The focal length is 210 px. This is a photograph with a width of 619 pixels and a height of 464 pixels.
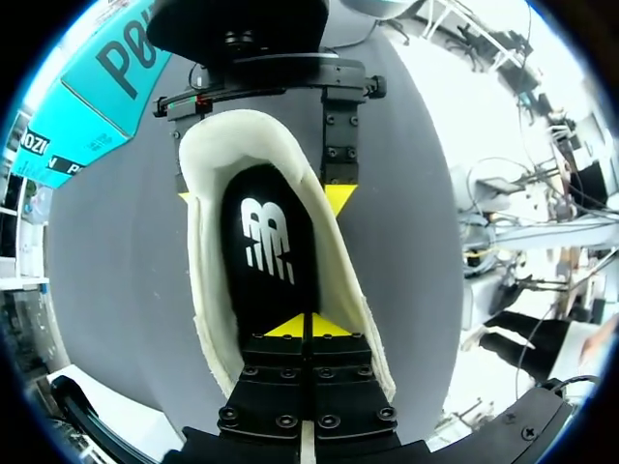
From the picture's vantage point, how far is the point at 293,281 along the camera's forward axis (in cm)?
13.5

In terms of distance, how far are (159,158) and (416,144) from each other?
11.29 inches

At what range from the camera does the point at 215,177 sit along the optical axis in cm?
8.3

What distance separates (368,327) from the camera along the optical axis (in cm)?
9.1

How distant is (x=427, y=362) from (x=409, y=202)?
0.595ft

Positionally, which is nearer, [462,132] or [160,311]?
[160,311]

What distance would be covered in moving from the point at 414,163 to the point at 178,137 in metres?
0.21

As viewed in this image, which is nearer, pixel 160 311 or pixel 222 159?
pixel 222 159

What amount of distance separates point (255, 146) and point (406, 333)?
204 millimetres

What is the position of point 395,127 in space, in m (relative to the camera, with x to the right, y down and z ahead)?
(0.094, -0.124, 0.190)

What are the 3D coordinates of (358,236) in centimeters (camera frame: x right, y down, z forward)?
(4.2, -0.1, 17.6)

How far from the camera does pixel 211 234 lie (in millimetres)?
97

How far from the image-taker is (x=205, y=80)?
83 millimetres

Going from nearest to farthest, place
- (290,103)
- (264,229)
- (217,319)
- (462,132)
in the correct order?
(217,319)
(264,229)
(290,103)
(462,132)

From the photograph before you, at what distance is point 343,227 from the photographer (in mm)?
175

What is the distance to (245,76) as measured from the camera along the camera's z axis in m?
0.08

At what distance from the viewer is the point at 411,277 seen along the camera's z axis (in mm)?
178

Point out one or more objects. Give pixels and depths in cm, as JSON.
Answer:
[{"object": "black insole", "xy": [266, 262], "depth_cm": 13.2}]
